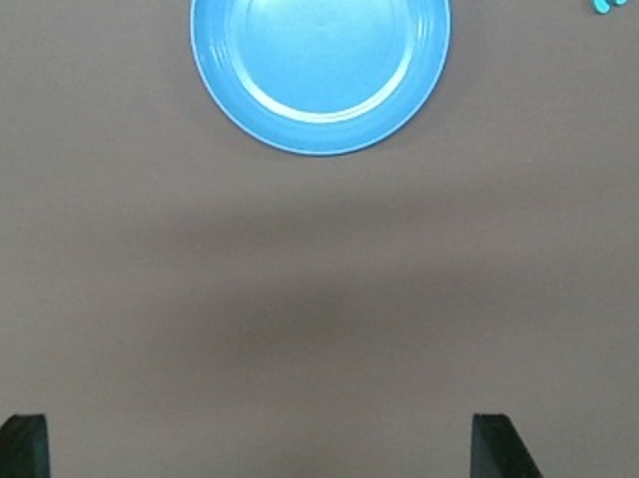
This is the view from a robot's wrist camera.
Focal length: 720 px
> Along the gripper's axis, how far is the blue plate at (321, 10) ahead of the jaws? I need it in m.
Approx. 0.411 m
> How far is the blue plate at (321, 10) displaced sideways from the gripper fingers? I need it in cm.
2.0 cm to the right
